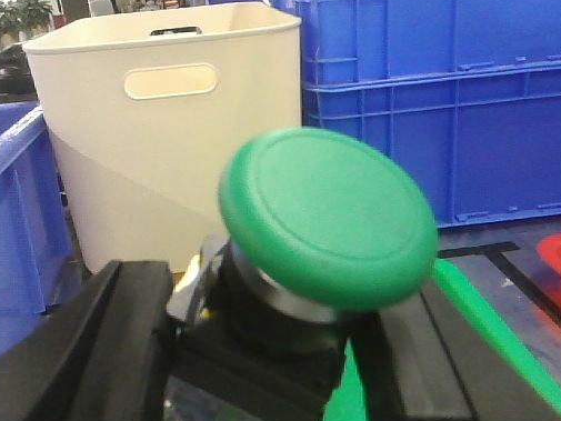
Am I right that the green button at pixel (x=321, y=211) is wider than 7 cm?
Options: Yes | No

No

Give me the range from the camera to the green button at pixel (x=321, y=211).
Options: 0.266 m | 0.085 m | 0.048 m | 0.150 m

0.085 m

